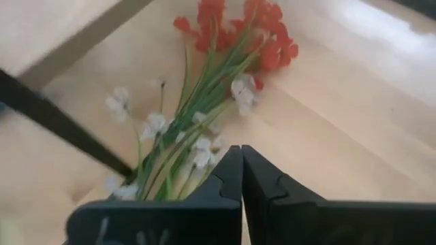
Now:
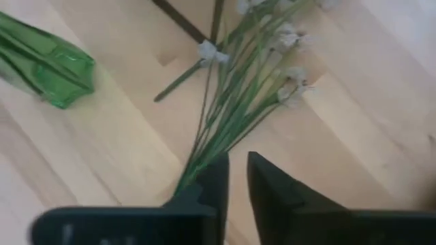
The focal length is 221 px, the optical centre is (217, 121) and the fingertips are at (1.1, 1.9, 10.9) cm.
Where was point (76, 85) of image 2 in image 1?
out of view
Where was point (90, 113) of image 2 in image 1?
out of view
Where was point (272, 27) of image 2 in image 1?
[189, 142]
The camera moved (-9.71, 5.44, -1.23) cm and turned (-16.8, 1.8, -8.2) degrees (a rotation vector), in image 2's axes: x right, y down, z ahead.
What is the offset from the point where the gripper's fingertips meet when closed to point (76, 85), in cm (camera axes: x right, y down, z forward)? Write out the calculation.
In image 1: out of view, so can't triangulate
Depth by eye ≈ 20.6 cm
Right of the camera = (x − centre x) × depth / focal length = (76 − 217) × 20.6 / 221 = -13.1 cm
Down from the camera = (y − centre y) × depth / focal length = (85 − 121) × 20.6 / 221 = -3.4 cm
Offset = (right, down, depth) − fingertips = (-13.1, -3.4, 20.6) − (1.1, 1.9, 10.9) = (-14.2, -5.3, 9.7) cm
Between the fingers? no
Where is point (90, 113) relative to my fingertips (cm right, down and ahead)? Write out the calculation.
In image 1: out of view, so can't triangulate
Depth by eye ≈ 21.4 cm
Right of the camera = (x − centre x) × depth / focal length = (90 − 217) × 21.4 / 221 = -12.3 cm
Down from the camera = (y − centre y) × depth / focal length = (113 − 121) × 21.4 / 221 = -0.8 cm
Offset = (right, down, depth) − fingertips = (-12.3, -0.8, 21.4) − (1.1, 1.9, 10.9) = (-13.4, -2.7, 10.5) cm
Between the fingers? no
